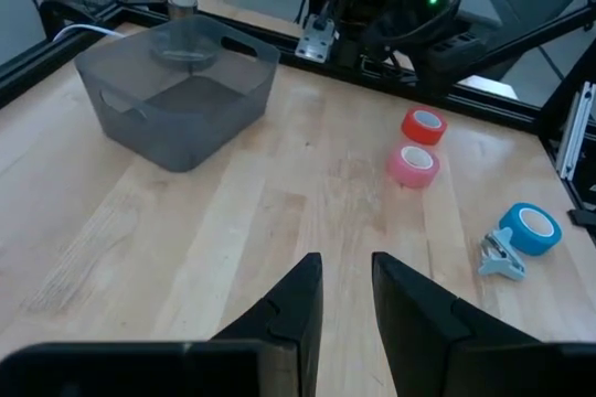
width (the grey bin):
21.0 centimetres.
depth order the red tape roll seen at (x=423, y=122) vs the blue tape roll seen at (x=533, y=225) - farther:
The red tape roll.
